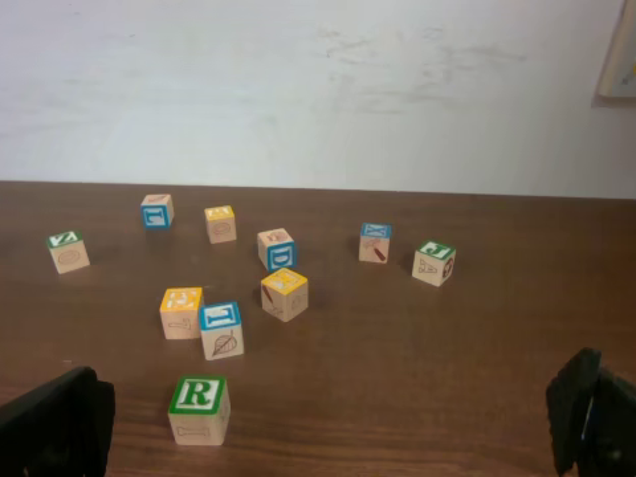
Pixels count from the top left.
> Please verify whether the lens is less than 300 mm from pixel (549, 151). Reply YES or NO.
NO
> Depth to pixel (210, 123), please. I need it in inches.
About 23 in.
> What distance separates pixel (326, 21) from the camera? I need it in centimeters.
I'd say 52 cm.
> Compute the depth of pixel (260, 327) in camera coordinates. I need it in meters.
Roughly 0.37 m.
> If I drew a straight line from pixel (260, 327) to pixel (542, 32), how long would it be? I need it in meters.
0.48 m or so.
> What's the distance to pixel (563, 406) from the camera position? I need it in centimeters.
Roughly 9 cm from the viewpoint.
